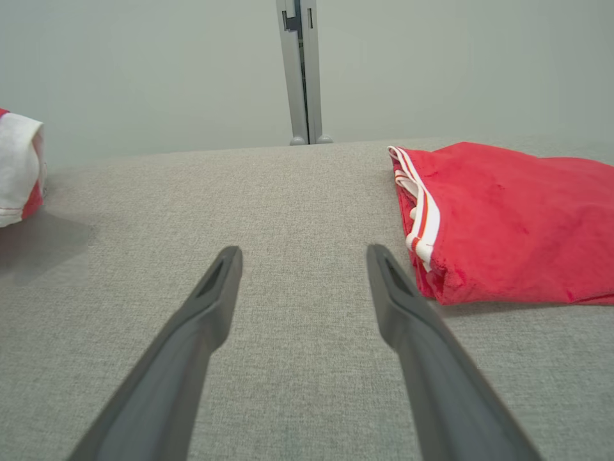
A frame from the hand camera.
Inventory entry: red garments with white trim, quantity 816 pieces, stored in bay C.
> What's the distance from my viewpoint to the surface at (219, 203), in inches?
12.5
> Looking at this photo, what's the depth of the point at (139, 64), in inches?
27.9
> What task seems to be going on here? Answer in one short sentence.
A gripper seems to be handling or folding pieces of fabric or clothing.
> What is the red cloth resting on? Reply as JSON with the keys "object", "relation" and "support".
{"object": "red cloth", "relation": "on", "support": "grey surface"}
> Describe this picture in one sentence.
Two grey gripper fingers reach over a grey, fabric-like surface with a folded red cloth with white trim on the right, part of a white and red item at the left edge, and a pale panel with metal uprights behind.
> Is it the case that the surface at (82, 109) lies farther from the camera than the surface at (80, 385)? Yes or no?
yes
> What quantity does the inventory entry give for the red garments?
816 pieces
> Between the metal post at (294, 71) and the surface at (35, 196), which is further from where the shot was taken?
metal post at (294, 71)
